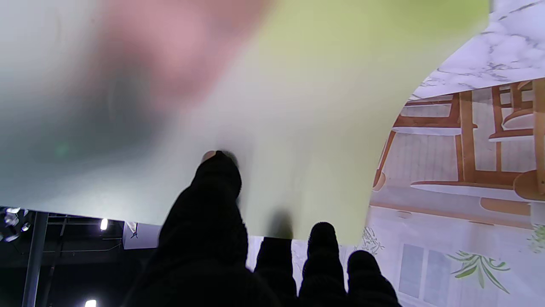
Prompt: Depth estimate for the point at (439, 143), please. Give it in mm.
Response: The depth is 481 millimeters.

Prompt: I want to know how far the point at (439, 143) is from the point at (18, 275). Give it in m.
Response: The distance is about 4.970 meters.

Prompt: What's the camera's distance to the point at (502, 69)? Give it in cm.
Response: The point at (502, 69) sits about 25.1 centimeters away.

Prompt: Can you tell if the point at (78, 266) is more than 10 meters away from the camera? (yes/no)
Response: no

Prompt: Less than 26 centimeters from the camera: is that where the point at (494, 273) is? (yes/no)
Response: no

